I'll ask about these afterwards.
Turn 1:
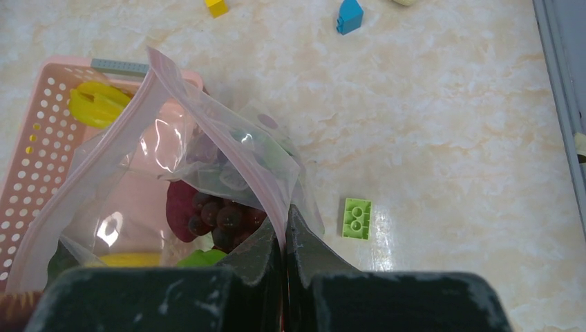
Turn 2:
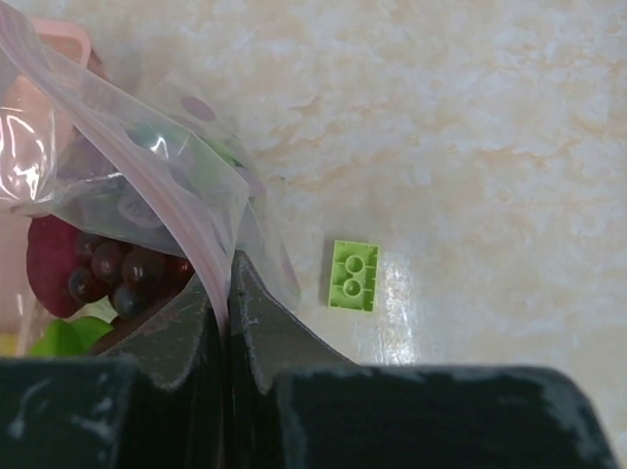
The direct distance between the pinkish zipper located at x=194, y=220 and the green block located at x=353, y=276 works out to twenty-seven centimetres.
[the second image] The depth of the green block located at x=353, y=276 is thirty-six centimetres.
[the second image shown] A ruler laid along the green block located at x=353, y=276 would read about five centimetres.
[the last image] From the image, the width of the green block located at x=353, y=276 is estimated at three centimetres.
